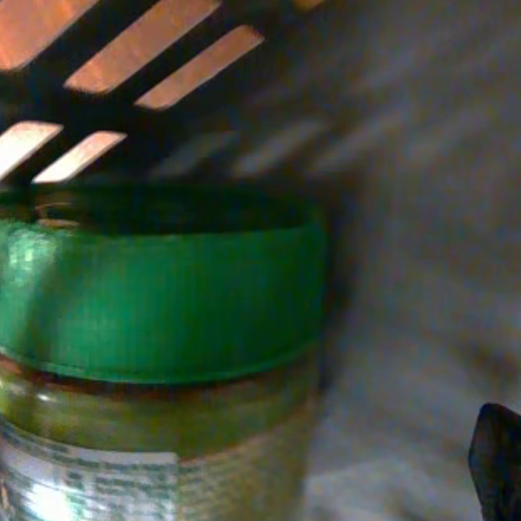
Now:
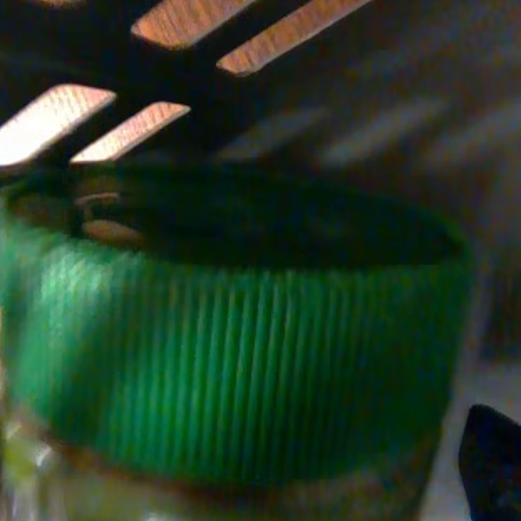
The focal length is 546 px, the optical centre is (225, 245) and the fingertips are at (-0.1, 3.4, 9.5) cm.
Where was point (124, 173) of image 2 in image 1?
[76, 189]
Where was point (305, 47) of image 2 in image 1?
[208, 86]
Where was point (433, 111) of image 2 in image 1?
[314, 129]
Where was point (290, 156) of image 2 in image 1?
[213, 171]
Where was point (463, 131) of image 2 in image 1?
[339, 144]
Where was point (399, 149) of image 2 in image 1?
[293, 160]
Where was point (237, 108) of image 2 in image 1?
[162, 135]
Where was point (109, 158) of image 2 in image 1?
[64, 179]
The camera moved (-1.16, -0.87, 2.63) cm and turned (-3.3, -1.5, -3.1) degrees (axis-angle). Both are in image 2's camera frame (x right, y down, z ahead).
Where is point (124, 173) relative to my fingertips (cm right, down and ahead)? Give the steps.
Match in image 1: (76, 189)
Lens distortion: small
Without the rotation = (76, 189) rotated by (3.3, 1.5, 3.1) degrees = (94, 150)
Shift in x = 94 − 124 = -30 px
Pixels from centre = 94 − 225 = -131 px
Depth = (focal length × move right − pixels from centre × move ahead) ÷ shift = (546 × (-1.16) − (-131) × 2.63) ÷ (-30) = (-633.36 − (-344.53)) ÷ (-30) = -288.83 ÷ (-30) = 9.6 cm
Right of the camera = (x − centre x) × depth ÷ focal length = (124 − 225) × 9.6 ÷ 546 = -1.8 cm
Down from the camera = (y − centre y) × depth ÷ focal length = (173 − 245) × 9.6 ÷ 546 = -1.3 cm
Offset = (right, down, depth) − fingertips = (-1.8, -1.3, 9.6) − (-0.1, 3.4, 9.5) = (-1.7, -4.7, 0.1) cm
Between the fingers? no
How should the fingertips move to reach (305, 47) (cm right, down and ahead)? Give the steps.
Match in image 1: (208, 86)
Lens distortion: small
Without the rotation = (208, 86) rotated by (3.3, 1.5, 3.1) degrees = (232, 51)
Shift in x = 232 − 305 = -73 px
Pixels from centre = 232 − 225 = 7 px
Depth = (focal length × move right − pixels from centre × move ahead) ÷ shift = (546 × (-1.16) − 7 × 2.63) ÷ (-73) = (-633.36 − 18.41) ÷ (-73) = -651.77 ÷ (-73) = 8.9 cm
Right of the camera = (x − centre x) × depth ÷ focal length = (305 − 225) × 8.9 ÷ 546 = 1.3 cm
Down from the camera = (y − centre y) × depth ÷ focal length = (47 − 245) × 8.9 ÷ 546 = -3.2 cm
Offset = (right, down, depth) − fingertips = (1.3, -3.2, 8.9) − (-0.1, 3.4, 9.5) = (1.4, -6.6, -0.6) cm
Between the fingers? no
